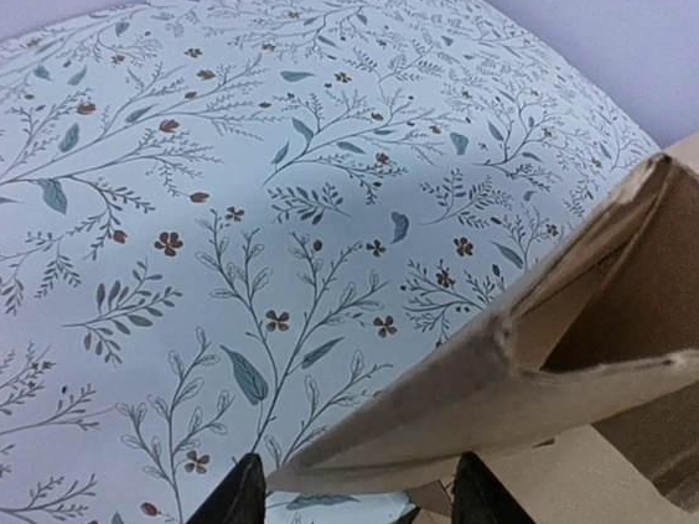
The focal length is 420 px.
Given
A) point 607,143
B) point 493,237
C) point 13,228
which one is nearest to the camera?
point 13,228

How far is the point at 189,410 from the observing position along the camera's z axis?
0.616 feet

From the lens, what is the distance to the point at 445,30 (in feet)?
1.698

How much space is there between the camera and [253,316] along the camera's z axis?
8.84 inches

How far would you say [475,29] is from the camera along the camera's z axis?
55.5 centimetres

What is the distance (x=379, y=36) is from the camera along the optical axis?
17.53 inches

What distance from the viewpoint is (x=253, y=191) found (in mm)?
270

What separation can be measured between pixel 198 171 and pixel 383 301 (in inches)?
5.84

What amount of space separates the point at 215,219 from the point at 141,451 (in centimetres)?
14.1

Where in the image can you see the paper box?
(487,382)

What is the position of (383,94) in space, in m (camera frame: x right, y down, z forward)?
(0.032, -0.157, 0.375)

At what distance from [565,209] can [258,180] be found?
278mm

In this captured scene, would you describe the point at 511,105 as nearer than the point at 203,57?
No

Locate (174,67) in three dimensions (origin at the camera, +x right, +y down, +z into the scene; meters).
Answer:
(-0.153, -0.168, 0.320)

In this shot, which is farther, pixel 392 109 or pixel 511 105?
pixel 511 105

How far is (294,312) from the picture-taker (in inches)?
9.15

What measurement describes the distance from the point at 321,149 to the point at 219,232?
108mm

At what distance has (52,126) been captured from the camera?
0.829 feet
